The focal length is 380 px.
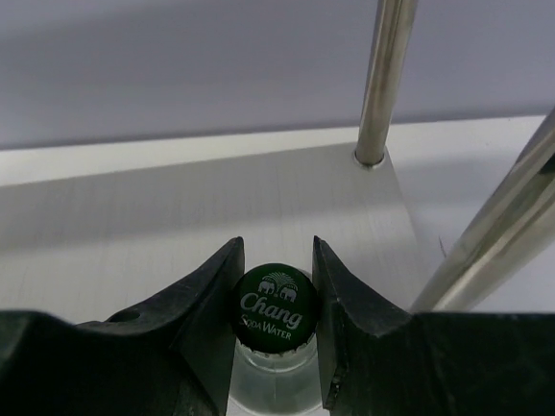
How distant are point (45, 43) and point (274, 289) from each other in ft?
1.200

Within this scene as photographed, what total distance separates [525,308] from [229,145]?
1.134 feet

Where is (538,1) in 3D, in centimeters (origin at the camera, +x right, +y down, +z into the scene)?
(23.9, -19.0, 33.1)

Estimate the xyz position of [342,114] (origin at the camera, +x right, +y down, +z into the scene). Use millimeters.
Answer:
(75, -108, 434)

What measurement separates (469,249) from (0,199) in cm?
39.6

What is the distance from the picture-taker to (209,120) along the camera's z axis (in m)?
0.439

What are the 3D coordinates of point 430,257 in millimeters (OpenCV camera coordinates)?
(148, 48, 358)

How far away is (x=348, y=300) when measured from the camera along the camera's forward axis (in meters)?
0.085

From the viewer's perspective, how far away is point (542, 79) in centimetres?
40.8

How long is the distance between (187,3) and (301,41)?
0.351 ft

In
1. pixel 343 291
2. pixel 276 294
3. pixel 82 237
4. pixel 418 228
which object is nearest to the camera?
pixel 343 291

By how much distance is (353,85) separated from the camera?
0.398 m

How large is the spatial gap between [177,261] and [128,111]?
8.23 inches

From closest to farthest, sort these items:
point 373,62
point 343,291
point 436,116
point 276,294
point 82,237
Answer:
point 343,291, point 276,294, point 373,62, point 82,237, point 436,116

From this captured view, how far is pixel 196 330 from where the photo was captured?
78mm

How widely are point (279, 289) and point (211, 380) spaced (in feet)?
0.107

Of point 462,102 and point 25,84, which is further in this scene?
point 462,102

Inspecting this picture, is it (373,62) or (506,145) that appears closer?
(373,62)

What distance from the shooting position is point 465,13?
1.108ft

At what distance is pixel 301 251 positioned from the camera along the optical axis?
0.997 ft

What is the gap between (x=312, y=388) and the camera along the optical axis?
5.62 inches

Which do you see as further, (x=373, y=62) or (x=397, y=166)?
(x=397, y=166)

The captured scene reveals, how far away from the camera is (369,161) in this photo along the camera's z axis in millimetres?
341
